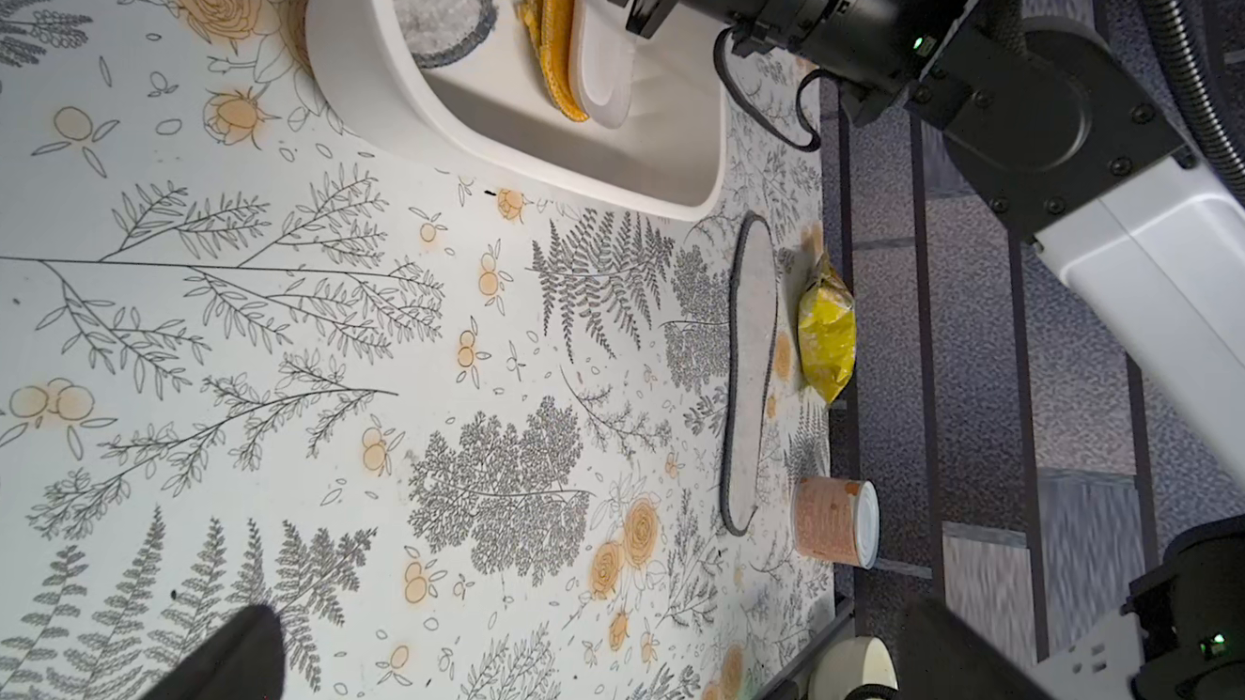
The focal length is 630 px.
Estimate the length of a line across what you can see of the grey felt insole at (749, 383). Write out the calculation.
Physical size ≈ 26.4 cm
Opposite edges: (742, 534), (758, 215)
Size in the image = √((758 - 742)² + (534 - 215)²) = 319 px
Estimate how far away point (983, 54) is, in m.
0.23
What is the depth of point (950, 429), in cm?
71.5
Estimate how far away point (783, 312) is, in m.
0.64
